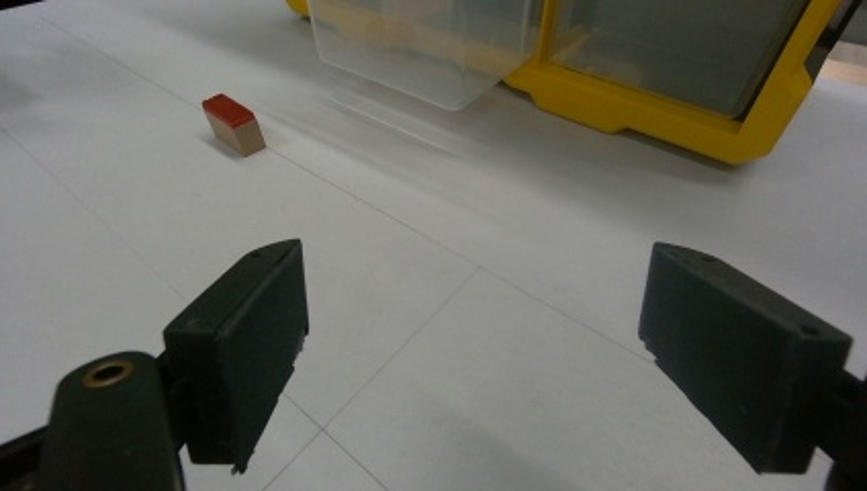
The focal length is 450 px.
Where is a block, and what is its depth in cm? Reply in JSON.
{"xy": [234, 123], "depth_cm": 24.5}
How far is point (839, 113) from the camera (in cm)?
28.6
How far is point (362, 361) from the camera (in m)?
0.170
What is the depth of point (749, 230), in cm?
21.5
